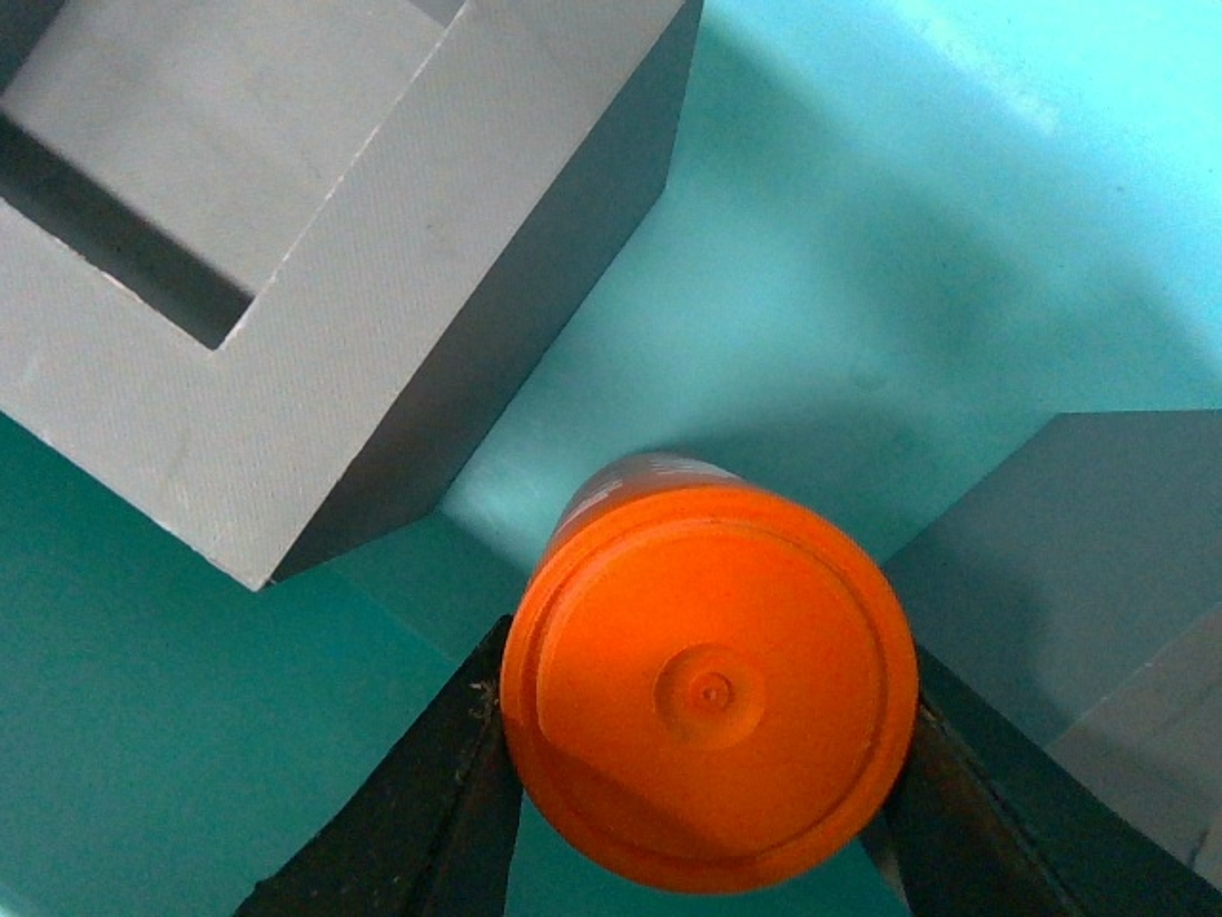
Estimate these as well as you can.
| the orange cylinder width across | 4.3 cm |
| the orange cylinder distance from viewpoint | 7.9 cm |
